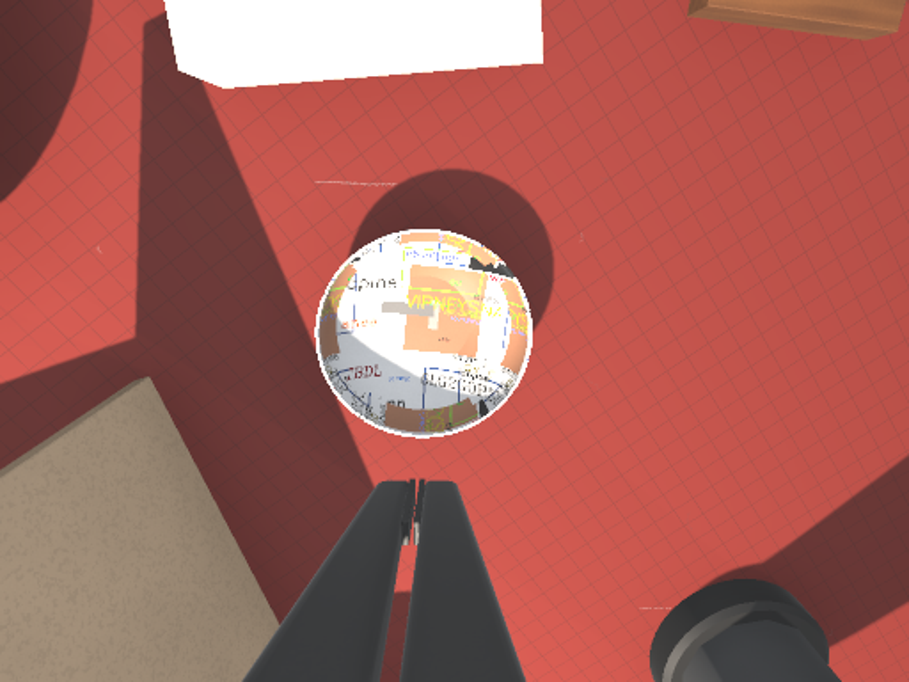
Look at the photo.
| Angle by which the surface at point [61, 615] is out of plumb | 11 deg |
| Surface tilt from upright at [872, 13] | 90 deg |
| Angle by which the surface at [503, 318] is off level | 41 deg |
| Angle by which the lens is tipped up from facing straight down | 17 deg |
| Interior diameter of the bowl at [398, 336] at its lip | 84 millimeters |
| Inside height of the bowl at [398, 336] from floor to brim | 25 millimeters |
